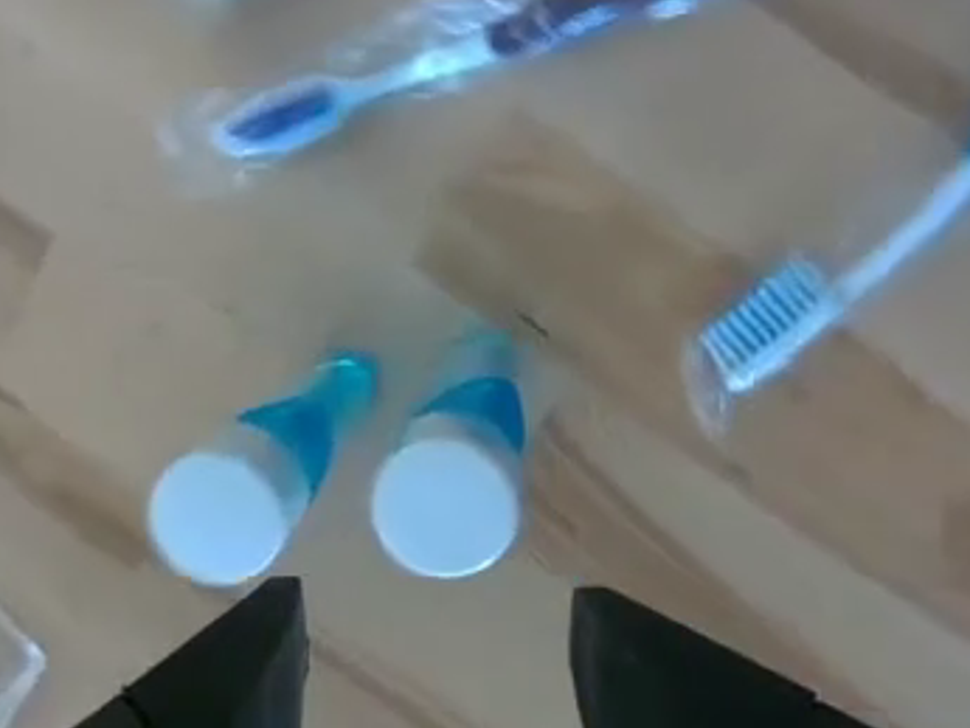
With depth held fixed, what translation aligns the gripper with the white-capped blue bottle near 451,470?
right 0.004 m; up 0.006 m
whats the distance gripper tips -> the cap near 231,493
0.051 m
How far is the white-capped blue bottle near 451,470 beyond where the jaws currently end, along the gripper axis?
0.036 m
